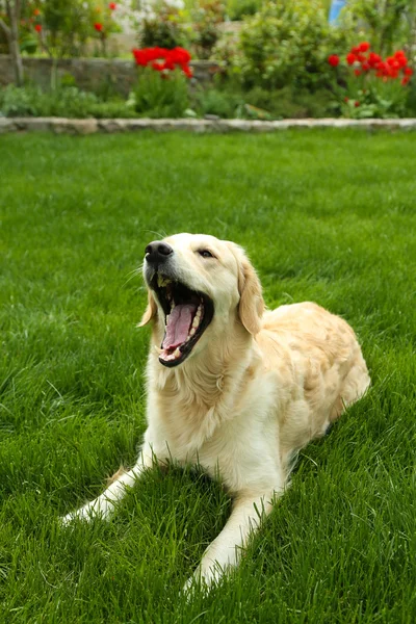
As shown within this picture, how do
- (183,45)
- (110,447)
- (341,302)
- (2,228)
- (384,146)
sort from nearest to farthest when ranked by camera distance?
1. (110,447)
2. (341,302)
3. (2,228)
4. (384,146)
5. (183,45)

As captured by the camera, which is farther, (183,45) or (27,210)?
(183,45)

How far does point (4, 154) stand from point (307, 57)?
263 inches

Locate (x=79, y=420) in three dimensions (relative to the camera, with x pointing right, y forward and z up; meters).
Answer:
(-0.57, 2.51, -0.48)

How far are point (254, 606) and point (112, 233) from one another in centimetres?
372

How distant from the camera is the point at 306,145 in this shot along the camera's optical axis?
8.07 metres

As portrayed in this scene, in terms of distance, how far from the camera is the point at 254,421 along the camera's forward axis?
2191 mm

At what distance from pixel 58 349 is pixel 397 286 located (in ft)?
7.09

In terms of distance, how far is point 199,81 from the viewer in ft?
39.7

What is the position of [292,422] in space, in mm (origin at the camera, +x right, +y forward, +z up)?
(352, 2367, -460)

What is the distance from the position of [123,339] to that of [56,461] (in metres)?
0.98

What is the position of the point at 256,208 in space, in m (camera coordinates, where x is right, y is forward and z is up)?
(0.46, 5.46, 0.99)

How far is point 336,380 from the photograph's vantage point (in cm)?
263

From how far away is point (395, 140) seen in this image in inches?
324

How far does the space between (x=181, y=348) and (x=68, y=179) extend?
4756 mm

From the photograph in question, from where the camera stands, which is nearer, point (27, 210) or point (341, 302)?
point (341, 302)

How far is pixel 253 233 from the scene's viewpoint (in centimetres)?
473

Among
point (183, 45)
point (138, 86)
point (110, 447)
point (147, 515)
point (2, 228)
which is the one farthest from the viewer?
point (183, 45)

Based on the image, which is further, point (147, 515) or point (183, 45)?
point (183, 45)

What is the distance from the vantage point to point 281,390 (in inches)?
92.0

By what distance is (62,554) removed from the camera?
1.83 metres

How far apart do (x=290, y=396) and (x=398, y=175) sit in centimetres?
487

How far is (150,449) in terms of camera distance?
2.27 meters
